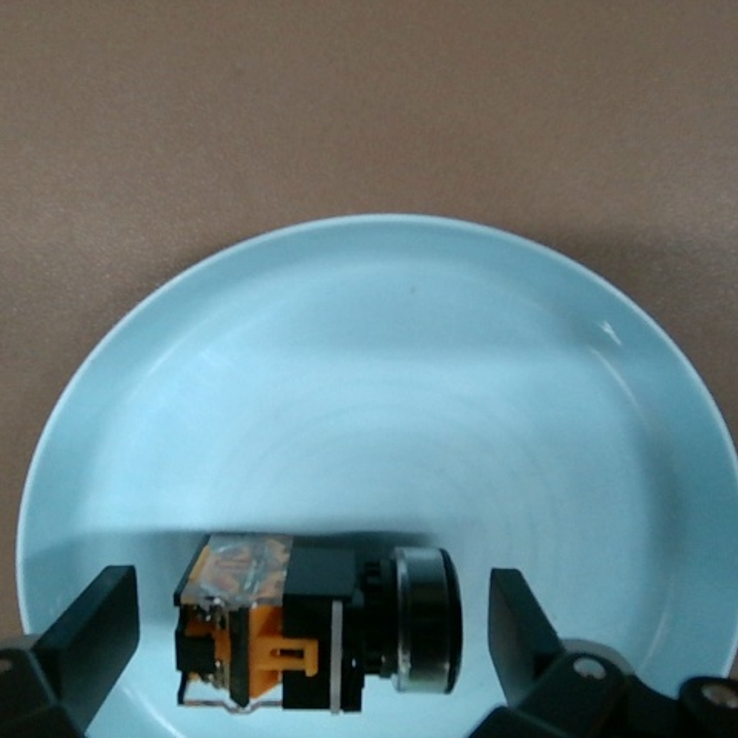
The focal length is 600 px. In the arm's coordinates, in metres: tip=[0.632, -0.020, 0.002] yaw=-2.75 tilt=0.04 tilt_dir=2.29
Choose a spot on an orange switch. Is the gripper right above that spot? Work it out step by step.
Orange switch: at (300, 631)
Spot straight below the gripper: (313, 600)
Offset right in the picture ≈ -0.001 m
Offset up in the picture ≈ 0.008 m, after correcting for the viewing angle (in raw pixels, the point is below the landing spot)
Picture right, in the arm's axes = (cos(yaw), sin(yaw)) = (cos(-2.75), sin(-2.75)) = (-0.924, -0.382)
Picture up, in the arm's axes = (-sin(yaw), cos(yaw)) = (0.382, -0.924)
Move = offset right × picture right + offset up × picture up = -0.001 × (-0.924, -0.382) + 0.008 × (0.382, -0.924) = (0.004, -0.007) m
New position = tip + move = (0.632, -0.020) + (0.004, -0.007) = (0.636, -0.027) m
Distance to move = √(0.004² + (-0.007)²) = 0.008 m
Lined up (within 0.02 m)? 0.008 < 0.02, so yes
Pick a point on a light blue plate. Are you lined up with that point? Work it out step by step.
Light blue plate: at (394, 355)
Spot straight below the gripper: (313, 600)
Offset right in the picture ≈ 0.023 m
Offset up in the picture ≈ 0.068 m
Picture right, in the arm's axes = (cos(yaw), sin(yaw)) = (cos(-2.75), sin(-2.75)) = (-0.924, -0.382)
Picture up, in the arm's axes = (-sin(yaw), cos(yaw)) = (0.382, -0.924)
Move = offset right × picture right + offset up × picture up = 0.023 × (-0.924, -0.382) + 0.068 × (0.382, -0.924) = (0.005, -0.072) m
New position = tip + move = (0.632, -0.020) + (0.005, -0.072) = (0.637, -0.092) m
Distance to move = √(0.005² + (-0.072)²) = 0.072 m
Lined up (within 0.02 m)? 0.072 ≥ 0.02, so no
